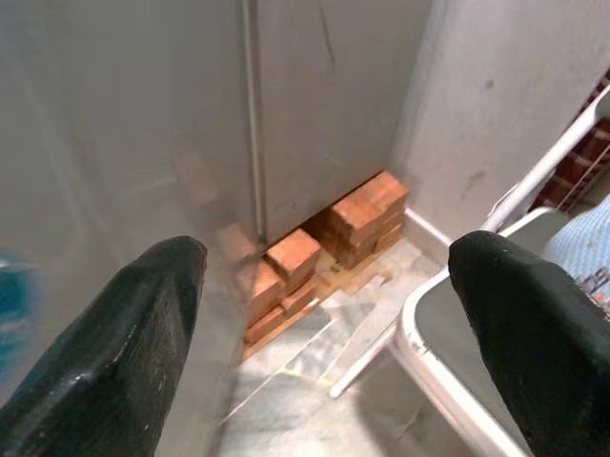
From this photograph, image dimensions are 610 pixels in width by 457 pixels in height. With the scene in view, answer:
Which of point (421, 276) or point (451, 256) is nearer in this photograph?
point (451, 256)

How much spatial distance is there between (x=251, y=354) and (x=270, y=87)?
1.961ft

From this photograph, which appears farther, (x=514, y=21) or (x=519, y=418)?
(x=514, y=21)

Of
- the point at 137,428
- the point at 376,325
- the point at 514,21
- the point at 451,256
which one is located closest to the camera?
the point at 137,428

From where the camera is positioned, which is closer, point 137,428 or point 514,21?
point 137,428

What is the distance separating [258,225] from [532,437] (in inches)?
26.42

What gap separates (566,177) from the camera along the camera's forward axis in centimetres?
65.0

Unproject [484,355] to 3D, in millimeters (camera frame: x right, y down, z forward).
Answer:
(42, 31, 88)

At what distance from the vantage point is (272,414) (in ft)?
2.617

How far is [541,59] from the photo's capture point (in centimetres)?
63.7

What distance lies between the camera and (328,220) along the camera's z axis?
92.9 cm

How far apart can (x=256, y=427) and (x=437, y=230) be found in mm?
630

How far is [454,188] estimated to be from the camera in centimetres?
88.4

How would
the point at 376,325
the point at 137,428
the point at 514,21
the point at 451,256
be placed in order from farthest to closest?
the point at 376,325 > the point at 514,21 > the point at 451,256 > the point at 137,428

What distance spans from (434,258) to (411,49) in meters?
0.539

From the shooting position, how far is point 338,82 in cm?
63.3

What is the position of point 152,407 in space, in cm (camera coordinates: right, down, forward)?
(-2.7, 3.4, 7.0)

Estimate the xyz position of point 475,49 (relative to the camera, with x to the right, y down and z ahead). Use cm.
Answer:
(32.0, -32.3, 70.7)

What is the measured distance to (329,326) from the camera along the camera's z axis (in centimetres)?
92.0

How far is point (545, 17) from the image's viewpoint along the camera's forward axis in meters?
0.607

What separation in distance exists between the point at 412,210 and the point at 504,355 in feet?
3.213

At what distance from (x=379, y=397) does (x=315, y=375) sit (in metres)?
0.146

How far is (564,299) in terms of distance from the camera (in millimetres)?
65
